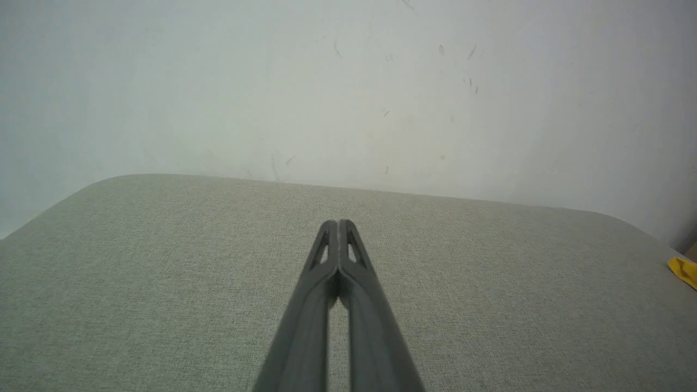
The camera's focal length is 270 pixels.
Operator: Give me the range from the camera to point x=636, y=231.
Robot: Its depth is about 21.4 inches.
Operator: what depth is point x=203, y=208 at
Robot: About 14.6 inches.
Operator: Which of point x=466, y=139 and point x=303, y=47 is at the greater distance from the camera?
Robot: My answer is point x=466, y=139.
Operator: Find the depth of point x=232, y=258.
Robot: That's 11.2 inches.
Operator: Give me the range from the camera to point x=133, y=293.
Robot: Close to 9.3 inches.
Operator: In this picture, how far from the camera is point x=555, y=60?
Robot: Depth: 21.1 inches.
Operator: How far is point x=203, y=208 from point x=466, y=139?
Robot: I'd say 22.0 inches.
